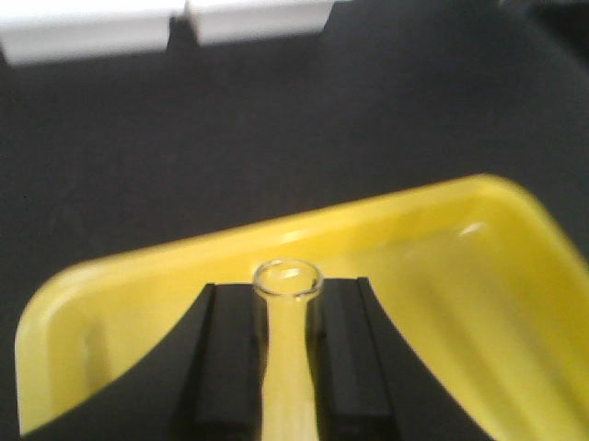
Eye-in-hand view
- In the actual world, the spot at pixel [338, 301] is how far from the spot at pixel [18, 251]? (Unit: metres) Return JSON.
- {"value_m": 0.25}
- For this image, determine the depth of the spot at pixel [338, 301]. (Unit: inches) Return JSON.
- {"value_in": 4}
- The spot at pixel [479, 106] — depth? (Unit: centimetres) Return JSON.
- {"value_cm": 43}
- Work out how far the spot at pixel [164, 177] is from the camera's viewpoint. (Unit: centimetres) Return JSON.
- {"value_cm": 32}
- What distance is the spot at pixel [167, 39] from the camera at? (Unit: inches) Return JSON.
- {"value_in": 16}
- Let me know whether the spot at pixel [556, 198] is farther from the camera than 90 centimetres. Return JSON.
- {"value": false}
